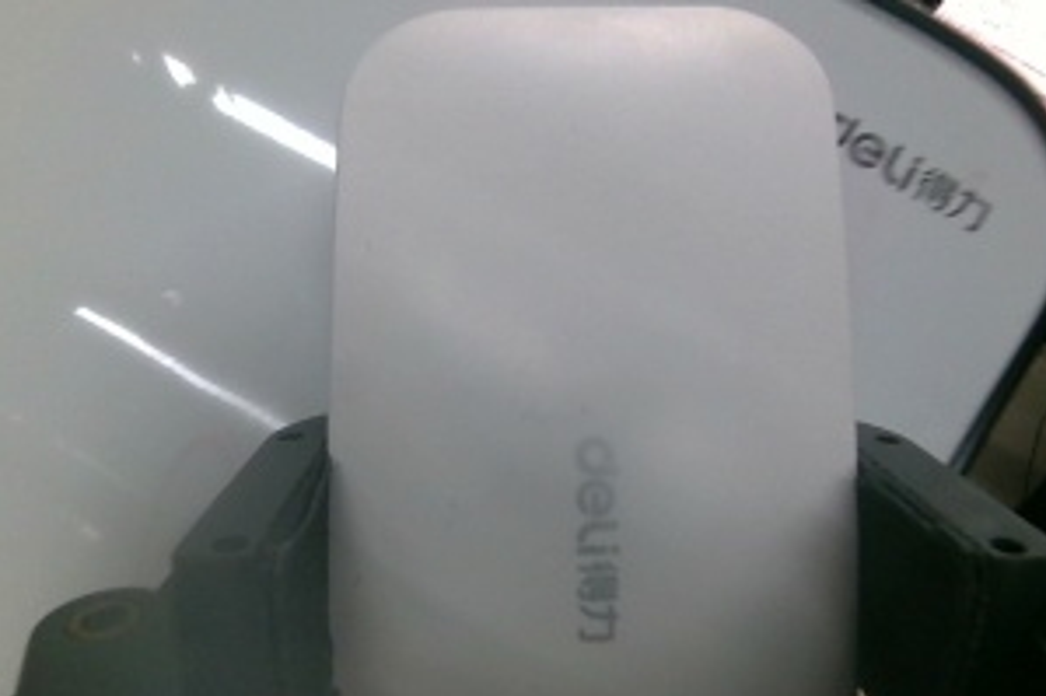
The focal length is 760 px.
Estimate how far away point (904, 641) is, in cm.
7.8
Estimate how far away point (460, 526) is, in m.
0.083
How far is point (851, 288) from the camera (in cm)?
12.0
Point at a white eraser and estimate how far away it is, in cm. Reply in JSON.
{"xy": [596, 421], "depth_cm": 8.4}
